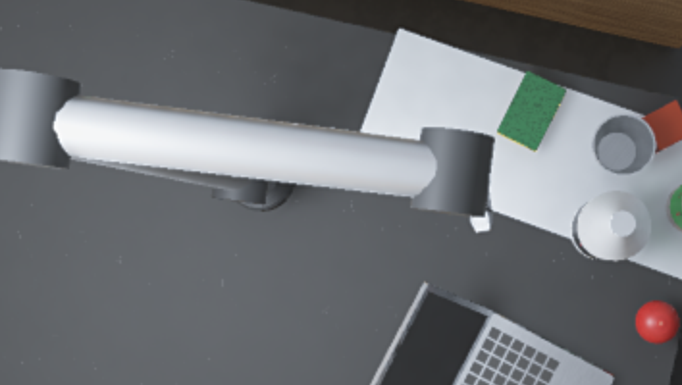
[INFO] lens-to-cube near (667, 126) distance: 152cm
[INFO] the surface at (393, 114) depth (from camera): 163cm
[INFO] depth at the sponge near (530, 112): 157cm
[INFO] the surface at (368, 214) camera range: 163cm
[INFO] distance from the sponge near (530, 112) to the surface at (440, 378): 41cm
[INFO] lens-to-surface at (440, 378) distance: 154cm
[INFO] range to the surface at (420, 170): 106cm
